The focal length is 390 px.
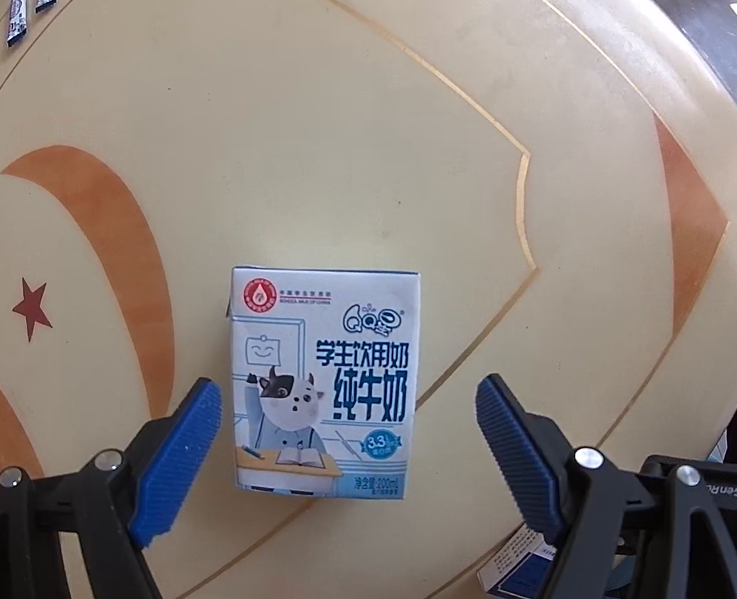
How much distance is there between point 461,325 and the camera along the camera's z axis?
170 millimetres

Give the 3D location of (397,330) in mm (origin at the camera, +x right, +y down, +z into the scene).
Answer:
(10, 10, 127)

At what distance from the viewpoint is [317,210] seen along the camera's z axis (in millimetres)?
166

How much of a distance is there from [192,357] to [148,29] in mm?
191

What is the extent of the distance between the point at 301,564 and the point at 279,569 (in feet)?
0.045

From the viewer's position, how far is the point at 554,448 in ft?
0.263

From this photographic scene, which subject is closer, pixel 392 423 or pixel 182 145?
pixel 392 423

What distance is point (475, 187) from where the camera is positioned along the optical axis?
16.8cm

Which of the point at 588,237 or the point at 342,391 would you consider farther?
the point at 588,237

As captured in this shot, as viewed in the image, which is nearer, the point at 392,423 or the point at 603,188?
the point at 392,423

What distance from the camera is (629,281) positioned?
17.2cm

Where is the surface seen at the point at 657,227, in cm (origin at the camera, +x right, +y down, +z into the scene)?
(16.5, -3.8, 17.2)

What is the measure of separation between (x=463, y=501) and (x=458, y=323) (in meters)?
0.093

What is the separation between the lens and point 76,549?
17.0 cm

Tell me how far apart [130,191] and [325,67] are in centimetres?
11.6

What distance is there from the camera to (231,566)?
173 mm

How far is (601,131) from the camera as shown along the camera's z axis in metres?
0.168

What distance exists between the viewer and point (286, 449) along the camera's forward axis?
0.416ft

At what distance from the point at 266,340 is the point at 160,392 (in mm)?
88

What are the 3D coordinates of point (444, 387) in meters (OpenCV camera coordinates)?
(0.035, 0.040, 0.171)

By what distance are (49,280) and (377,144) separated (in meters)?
0.193
